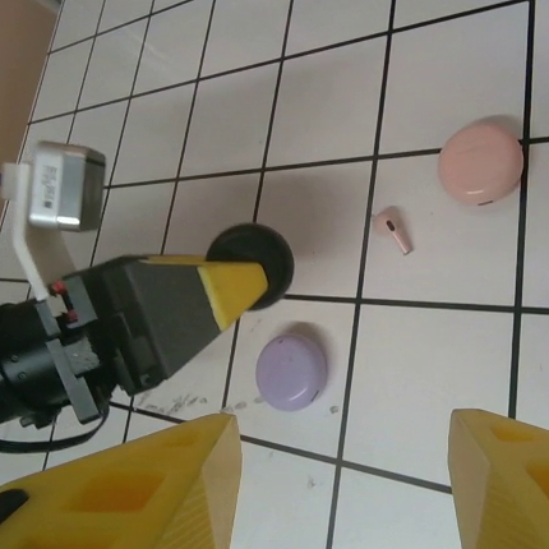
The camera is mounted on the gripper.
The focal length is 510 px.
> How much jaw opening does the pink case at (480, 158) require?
5 centimeters
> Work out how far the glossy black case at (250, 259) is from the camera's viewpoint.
Somewhere near 28 centimeters.
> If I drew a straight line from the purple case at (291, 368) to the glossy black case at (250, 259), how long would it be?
~8 centimeters
